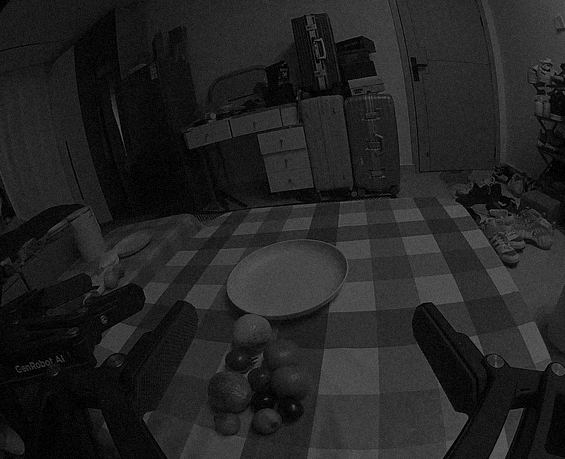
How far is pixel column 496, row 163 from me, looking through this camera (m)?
1.87
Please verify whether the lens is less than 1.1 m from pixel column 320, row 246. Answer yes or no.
Yes
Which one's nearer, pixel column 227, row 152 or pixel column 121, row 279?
pixel column 121, row 279
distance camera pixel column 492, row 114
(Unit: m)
1.67
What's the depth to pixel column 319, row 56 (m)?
1.52
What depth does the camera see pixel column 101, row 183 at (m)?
2.52
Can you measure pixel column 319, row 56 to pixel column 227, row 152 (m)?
1.30
